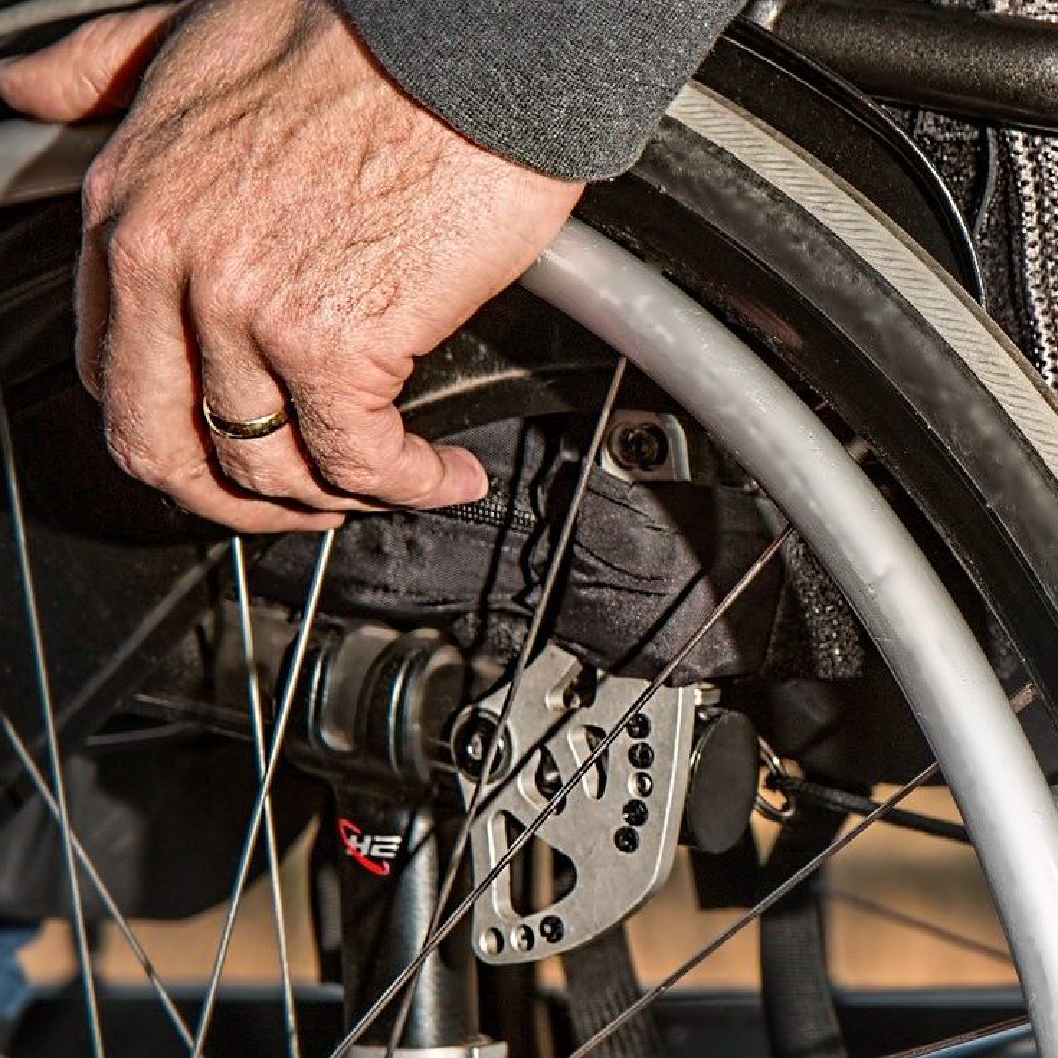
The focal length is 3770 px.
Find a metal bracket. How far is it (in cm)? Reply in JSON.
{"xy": [570, 805], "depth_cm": 84.5}
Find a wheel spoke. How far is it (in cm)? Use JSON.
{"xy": [42, 708], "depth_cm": 88.7}
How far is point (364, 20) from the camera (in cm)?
74.1
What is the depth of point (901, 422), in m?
0.753
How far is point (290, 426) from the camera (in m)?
0.782
